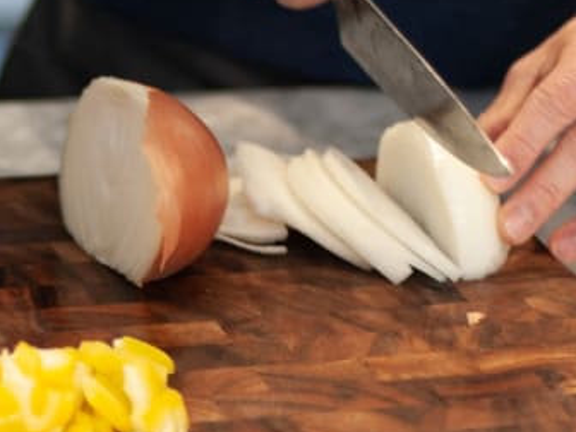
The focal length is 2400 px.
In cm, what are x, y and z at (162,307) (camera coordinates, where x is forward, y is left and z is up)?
(132, 7, -5)

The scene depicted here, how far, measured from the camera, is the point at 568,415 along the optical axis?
3.92 ft

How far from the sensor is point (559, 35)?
1.50 meters

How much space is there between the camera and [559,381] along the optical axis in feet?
4.07

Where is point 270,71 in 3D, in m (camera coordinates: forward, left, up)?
(1.91, 0.01, 0.11)

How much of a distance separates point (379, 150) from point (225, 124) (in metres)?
0.23

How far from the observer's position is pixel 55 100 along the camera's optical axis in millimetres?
1794

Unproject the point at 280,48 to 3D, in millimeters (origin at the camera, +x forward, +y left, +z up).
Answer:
(1888, 7, 130)

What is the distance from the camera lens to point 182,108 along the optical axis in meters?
1.40

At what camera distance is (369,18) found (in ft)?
4.75

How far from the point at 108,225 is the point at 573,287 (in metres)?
0.26

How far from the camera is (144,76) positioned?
1.96 m

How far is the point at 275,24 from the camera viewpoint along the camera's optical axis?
1.88 metres

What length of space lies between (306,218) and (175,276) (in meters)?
0.08

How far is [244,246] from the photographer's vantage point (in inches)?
55.5
